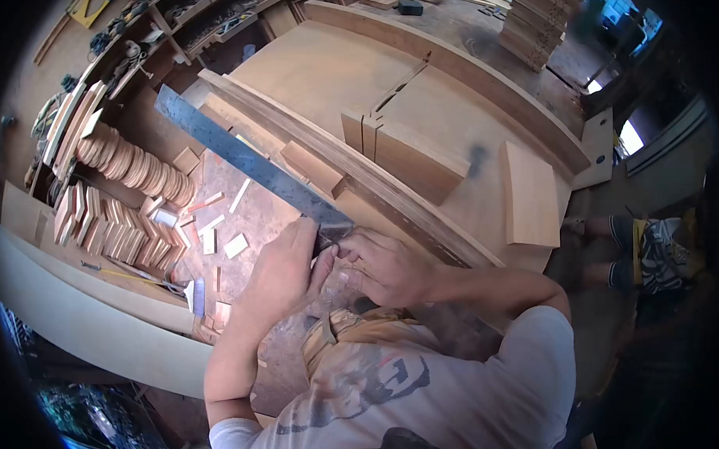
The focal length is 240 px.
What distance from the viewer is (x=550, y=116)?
1.590 ft

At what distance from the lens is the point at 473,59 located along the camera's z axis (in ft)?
1.740

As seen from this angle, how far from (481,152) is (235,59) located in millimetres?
2144

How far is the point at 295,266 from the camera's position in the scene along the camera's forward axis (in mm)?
235

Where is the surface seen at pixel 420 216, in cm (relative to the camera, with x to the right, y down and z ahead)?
(11.1, -1.4, 42.5)

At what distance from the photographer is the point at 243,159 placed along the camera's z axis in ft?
0.655

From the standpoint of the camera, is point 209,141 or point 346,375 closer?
point 209,141

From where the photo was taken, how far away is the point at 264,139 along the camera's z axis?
590 millimetres

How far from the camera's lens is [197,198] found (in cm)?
153.4

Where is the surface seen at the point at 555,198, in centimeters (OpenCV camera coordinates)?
(55.0, -6.8, 50.2)

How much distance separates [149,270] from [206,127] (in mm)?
1767

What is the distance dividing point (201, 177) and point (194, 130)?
1.739 metres

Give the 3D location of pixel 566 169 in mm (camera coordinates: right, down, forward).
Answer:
(668, -170, 539)

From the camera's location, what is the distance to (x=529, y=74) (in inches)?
30.89

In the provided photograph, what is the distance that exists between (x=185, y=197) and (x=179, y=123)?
1.749 m

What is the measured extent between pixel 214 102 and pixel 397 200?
0.707 meters

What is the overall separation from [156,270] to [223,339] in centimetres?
169.5

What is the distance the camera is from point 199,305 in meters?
1.339

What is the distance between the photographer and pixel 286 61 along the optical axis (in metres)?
0.667
